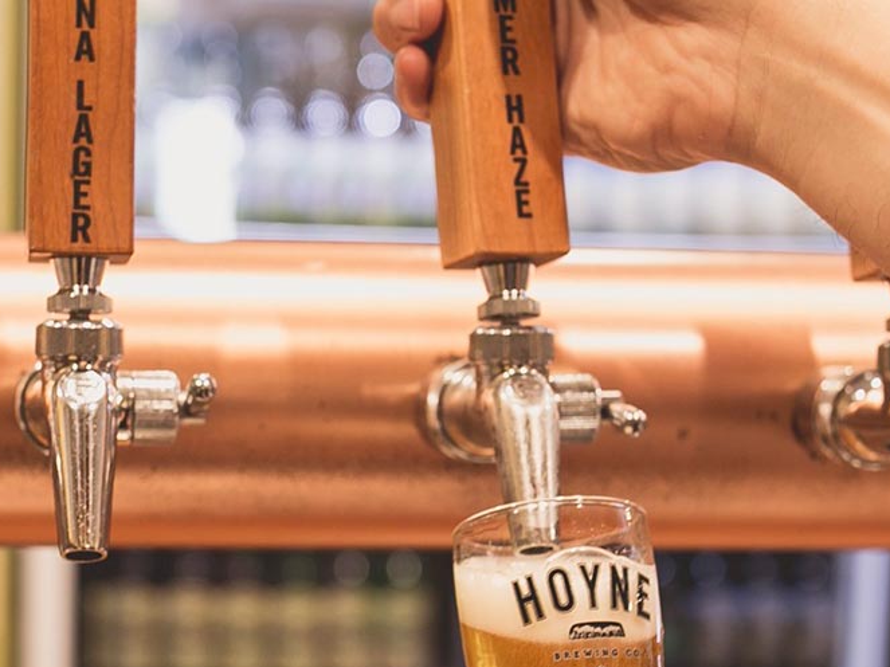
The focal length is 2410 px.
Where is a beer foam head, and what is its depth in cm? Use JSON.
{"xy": [559, 596], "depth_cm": 83.3}
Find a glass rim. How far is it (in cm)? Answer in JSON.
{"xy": [552, 501], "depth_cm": 84.2}
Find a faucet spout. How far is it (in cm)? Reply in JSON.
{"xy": [82, 458], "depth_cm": 86.4}
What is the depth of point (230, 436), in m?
0.965
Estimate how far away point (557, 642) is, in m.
0.834
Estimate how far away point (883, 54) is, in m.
0.905
